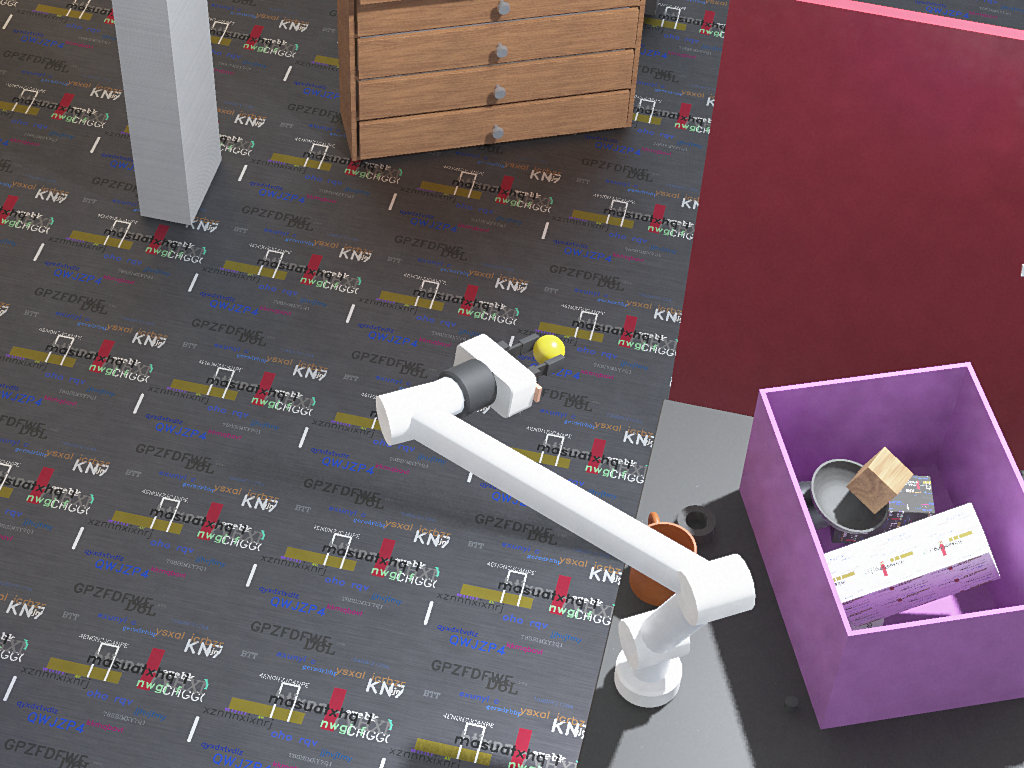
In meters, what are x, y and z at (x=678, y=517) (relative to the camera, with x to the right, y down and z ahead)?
(0.233, 0.186, 2.899)

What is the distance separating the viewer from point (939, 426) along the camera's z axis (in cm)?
293.0

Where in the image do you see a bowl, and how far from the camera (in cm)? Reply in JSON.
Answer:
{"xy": [842, 499], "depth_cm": 277.7}

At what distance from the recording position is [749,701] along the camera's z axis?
273.2 centimetres

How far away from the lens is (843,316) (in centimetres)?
329.9

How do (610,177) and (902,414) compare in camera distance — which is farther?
(610,177)

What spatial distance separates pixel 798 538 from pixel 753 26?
73.3 centimetres

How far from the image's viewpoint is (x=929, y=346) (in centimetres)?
330.6

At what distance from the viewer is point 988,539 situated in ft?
9.309

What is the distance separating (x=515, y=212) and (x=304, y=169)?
1.573ft

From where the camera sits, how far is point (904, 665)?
2.625 metres

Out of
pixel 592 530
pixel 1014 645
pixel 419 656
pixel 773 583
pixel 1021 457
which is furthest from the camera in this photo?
pixel 419 656

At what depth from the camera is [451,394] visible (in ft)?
8.770

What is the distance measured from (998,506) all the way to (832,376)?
659 mm

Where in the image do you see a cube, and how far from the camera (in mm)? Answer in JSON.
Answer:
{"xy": [879, 480], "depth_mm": 2705}

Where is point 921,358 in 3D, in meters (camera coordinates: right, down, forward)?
(0.657, -0.041, 3.331)

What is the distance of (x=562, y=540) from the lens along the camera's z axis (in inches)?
155.62

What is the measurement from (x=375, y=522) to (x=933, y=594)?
1485 mm

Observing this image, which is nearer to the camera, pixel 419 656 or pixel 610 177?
pixel 419 656
